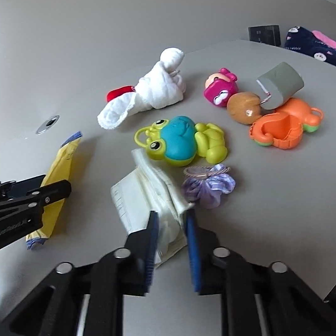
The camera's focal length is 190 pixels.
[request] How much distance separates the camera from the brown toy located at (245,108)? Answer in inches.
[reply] 6.6 inches
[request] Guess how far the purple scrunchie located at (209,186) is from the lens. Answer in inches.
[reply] 5.2 inches
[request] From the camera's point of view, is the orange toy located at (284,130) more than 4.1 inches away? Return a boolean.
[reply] true
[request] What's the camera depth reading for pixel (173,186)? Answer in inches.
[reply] 4.8 inches
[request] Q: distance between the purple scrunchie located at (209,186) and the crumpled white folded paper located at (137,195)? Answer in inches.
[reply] 2.0 inches
